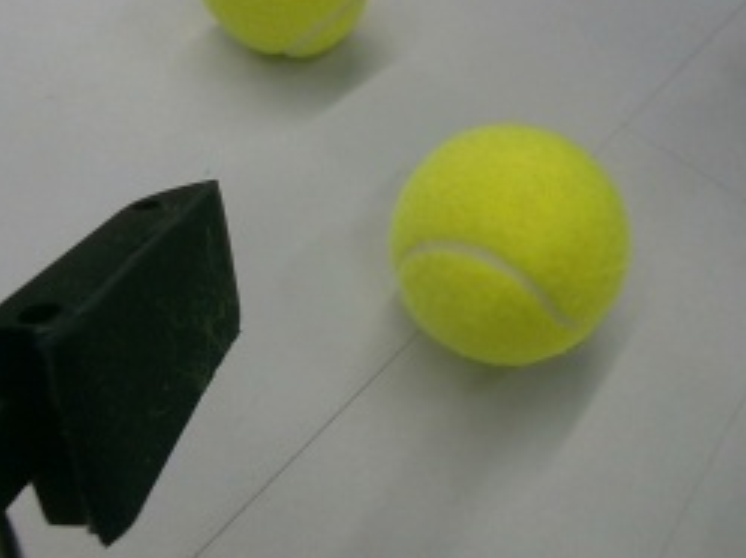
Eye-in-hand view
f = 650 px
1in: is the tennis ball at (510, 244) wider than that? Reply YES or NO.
YES

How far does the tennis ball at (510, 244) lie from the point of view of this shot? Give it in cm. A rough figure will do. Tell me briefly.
In camera coordinates, the tennis ball at (510, 244) has a depth of 15cm.

